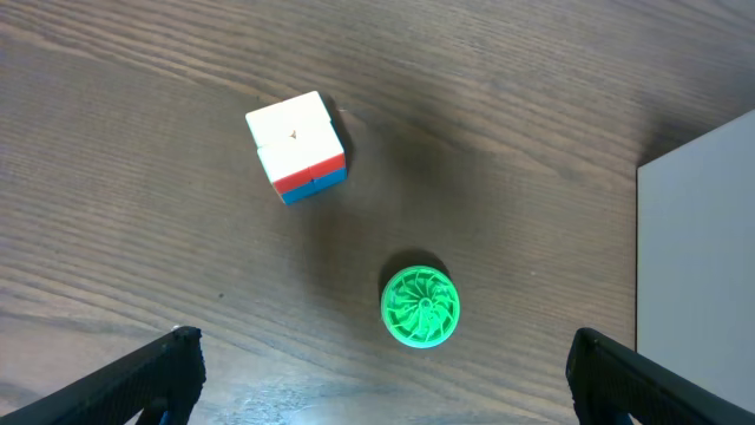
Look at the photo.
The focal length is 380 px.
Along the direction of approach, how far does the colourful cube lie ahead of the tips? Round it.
About 16 cm.
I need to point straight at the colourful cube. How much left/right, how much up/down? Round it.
Left by 5 cm, up by 0 cm.
